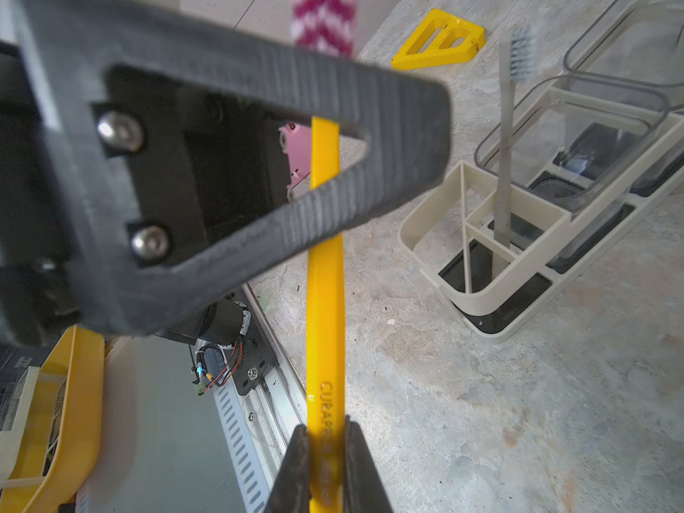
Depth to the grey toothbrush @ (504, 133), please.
170 millimetres
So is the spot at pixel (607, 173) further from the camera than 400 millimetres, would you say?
No
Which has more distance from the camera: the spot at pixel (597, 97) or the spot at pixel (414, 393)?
The spot at pixel (414, 393)
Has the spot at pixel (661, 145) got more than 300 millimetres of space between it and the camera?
No
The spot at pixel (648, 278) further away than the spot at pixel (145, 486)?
No
